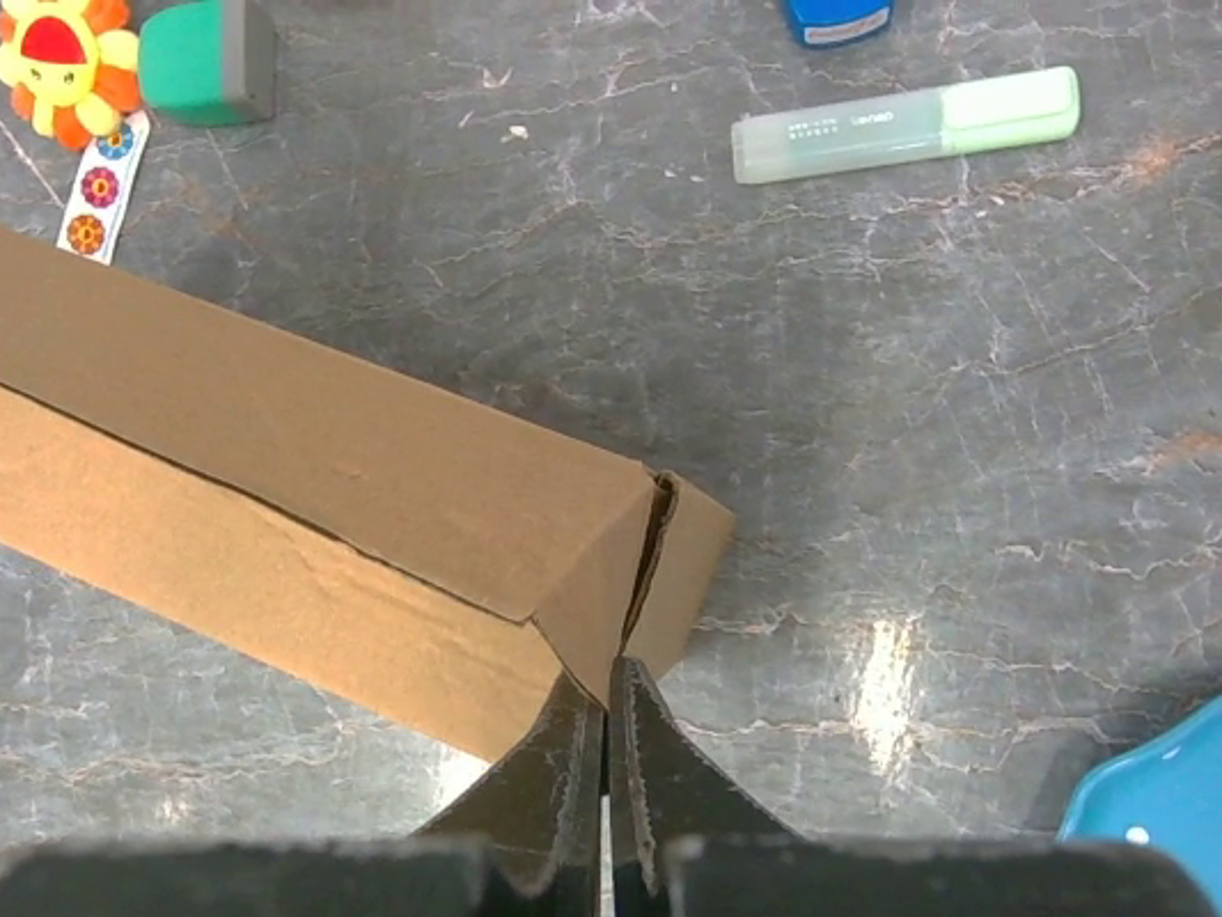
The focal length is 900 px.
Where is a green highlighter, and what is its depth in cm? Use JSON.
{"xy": [1025, 108], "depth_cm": 30.0}
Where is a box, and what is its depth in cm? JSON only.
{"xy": [429, 555], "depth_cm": 14.8}
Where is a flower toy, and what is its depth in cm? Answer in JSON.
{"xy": [67, 51], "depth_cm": 37.1}
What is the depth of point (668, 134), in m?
0.341
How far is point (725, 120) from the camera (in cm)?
33.7
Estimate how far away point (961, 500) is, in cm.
32.0
